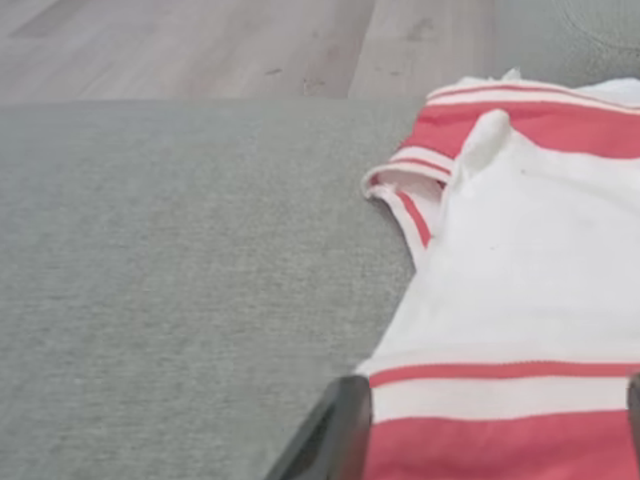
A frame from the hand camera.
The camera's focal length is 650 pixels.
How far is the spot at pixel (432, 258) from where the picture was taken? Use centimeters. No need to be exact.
17 centimeters or so.
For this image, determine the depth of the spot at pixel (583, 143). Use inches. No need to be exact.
9 inches or so.
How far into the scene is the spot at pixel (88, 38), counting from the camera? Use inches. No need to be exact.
Approximately 60 inches.
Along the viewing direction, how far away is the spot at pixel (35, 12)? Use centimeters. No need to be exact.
Maybe 170 centimeters.
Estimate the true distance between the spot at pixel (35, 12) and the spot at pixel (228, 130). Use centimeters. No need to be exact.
Around 158 centimeters, point to point.
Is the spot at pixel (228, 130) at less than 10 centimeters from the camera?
No.
